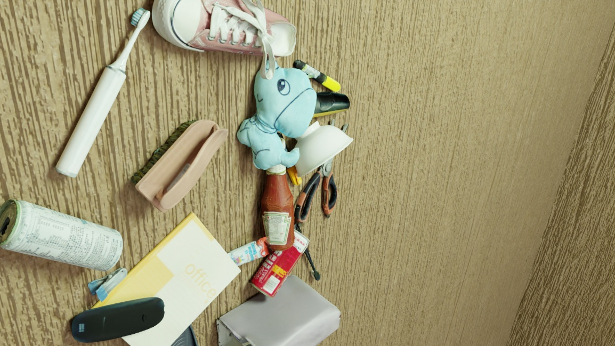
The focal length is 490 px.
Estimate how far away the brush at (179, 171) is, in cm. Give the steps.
Edge pixels: (215, 123), (146, 199)
Real size parallel to the image plane ≈ 14.4 cm
Size in the image = √((215 - 146)² + (199 - 123)²) = 103 px
Distance from the camera = focal length · real size / size in the image = 490 · 14.4 / 103 = 68.5 cm
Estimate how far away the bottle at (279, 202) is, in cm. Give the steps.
Edge pixels: (274, 165), (280, 250)
Real size parallel to the image plane ≈ 15.0 cm
Size in the image = √((280 - 274)² + (250 - 165)²) = 85 px
Distance from the camera = focal length · real size / size in the image = 490 · 15.0 / 85 = 86.5 cm
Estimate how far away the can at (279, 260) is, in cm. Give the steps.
Edge pixels: (300, 232), (259, 291)
Real size parallel to the image plane ≈ 13.7 cm
Size in the image = √((300 - 259)² + (291 - 232)²) = 72 px
Distance from the camera = focal length · real size / size in the image = 490 · 13.7 / 72 = 93.2 cm
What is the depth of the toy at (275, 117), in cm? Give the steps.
Edge pixels: (293, 68), (260, 169)
Real size parallel to the image plane ≈ 16.7 cm
Size in the image = √((293 - 260)² + (169 - 68)²) = 106 px
Distance from the camera = focal length · real size / size in the image = 490 · 16.7 / 106 = 77.2 cm
